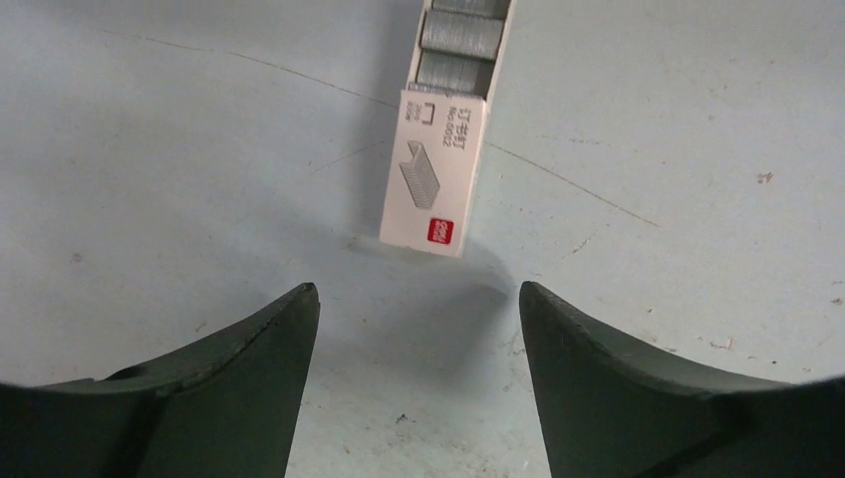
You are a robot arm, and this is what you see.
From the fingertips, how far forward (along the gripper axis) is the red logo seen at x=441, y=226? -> 1.7 centimeters
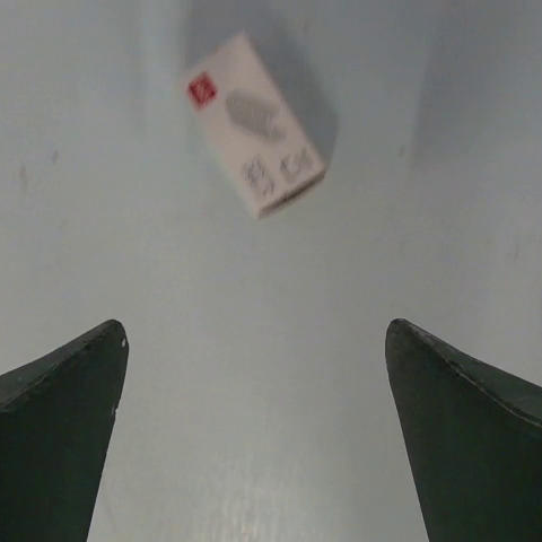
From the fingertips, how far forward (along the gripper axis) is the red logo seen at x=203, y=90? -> 7.8 centimeters
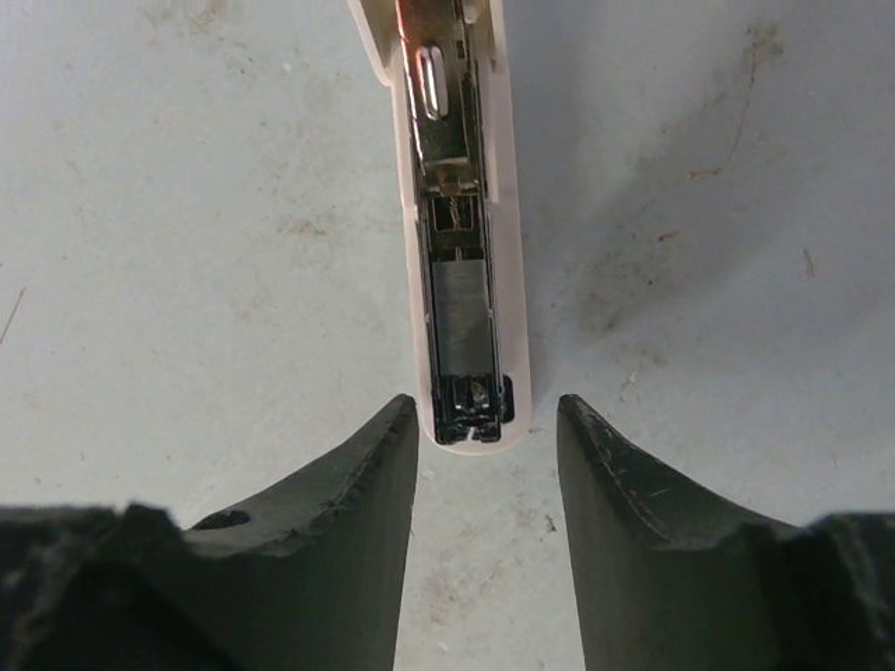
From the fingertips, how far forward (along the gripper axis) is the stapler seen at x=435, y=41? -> 4.3 centimeters
